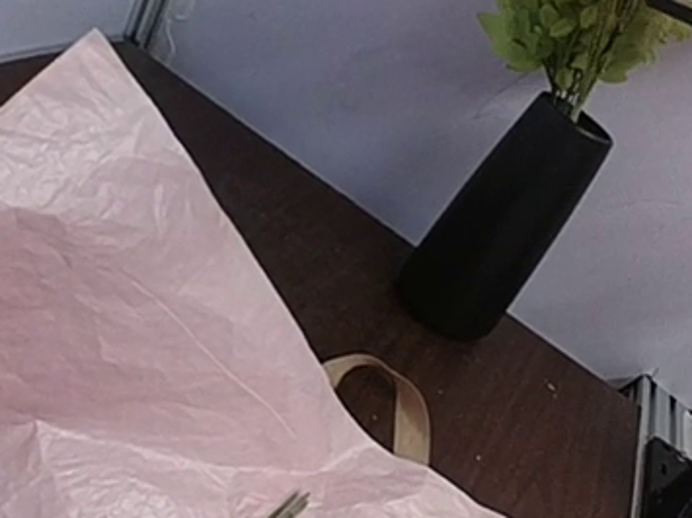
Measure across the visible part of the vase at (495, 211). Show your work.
Actual size ≈ 8.5 cm
Edge pixels: (462, 187), (546, 250)
Size in pixels = √((546 − 462)² + (250 − 187)²) = 105 px
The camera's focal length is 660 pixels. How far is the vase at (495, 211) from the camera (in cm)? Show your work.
Distance from the camera = focal length × actual size ÷ size in pixels = 660 × 8.5 ÷ 105 = 53.4 cm
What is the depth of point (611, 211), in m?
0.64
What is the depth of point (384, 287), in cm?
57.4
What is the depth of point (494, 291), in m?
0.53
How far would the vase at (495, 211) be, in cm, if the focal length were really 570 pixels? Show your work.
Distance from the camera = focal length × actual size ÷ size in pixels = 570 × 8.5 ÷ 105 = 46.1 cm
